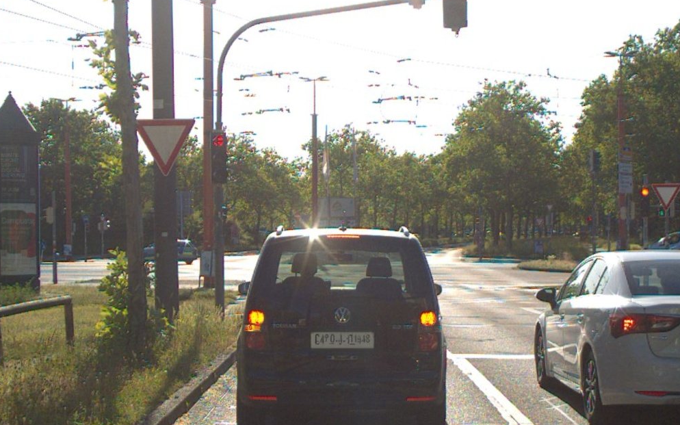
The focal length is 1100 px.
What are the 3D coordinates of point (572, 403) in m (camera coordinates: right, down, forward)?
(2.25, 1.76, 10.64)

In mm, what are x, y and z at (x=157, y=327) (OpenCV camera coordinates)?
(-2203, 1322, 13327)

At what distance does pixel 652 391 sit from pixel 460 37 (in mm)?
10175

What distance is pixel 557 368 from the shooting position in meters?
11.7

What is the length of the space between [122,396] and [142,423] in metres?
0.86

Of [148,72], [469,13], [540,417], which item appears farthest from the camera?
[469,13]

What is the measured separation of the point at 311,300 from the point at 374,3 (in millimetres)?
10377

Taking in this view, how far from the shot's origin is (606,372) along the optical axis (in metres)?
9.10

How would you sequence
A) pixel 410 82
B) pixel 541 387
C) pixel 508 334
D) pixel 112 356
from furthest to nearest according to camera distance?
pixel 410 82 → pixel 508 334 → pixel 541 387 → pixel 112 356

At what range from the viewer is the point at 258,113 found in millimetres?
33817

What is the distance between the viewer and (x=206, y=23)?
40.7m

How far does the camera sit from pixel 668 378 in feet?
28.2

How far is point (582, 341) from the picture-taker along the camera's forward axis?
10.1 m

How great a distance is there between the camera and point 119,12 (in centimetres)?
1283

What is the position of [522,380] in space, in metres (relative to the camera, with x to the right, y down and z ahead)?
(2.08, 1.83, 12.55)

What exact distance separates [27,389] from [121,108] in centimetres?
542

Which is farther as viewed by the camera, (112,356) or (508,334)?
(508,334)

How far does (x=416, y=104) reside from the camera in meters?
37.0

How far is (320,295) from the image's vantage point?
400 inches

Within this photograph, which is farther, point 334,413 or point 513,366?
point 513,366

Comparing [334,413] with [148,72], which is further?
[148,72]

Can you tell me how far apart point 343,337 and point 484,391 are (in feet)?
11.1

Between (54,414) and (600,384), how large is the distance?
179 inches
